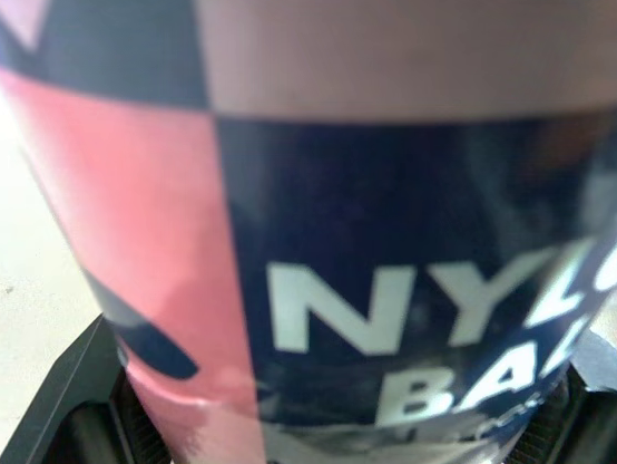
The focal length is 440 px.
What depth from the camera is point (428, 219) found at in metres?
0.04

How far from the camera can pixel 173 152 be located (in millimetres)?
41

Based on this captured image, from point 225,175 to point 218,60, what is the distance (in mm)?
10

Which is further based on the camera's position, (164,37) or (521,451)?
(521,451)

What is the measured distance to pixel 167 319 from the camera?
5.5cm

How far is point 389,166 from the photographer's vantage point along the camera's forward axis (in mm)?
39

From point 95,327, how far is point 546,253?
6.6 cm

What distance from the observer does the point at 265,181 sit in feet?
0.13

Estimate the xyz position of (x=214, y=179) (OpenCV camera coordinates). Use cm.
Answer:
(-0.9, -0.5, 4.2)

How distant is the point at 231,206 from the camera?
0.141 ft

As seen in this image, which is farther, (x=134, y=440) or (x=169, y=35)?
(x=134, y=440)

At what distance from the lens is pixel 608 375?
6.2 cm

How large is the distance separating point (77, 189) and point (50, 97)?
1.1cm

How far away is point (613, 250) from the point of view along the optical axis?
0.05 meters

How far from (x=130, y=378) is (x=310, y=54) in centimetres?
5.1

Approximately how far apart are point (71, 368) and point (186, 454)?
0.02 meters

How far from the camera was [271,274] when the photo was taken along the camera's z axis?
47 millimetres

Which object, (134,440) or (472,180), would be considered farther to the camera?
(134,440)

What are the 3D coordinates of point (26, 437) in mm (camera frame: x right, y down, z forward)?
(-37, 27, 56)

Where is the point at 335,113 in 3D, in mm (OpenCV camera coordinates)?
(2, -10, 38)
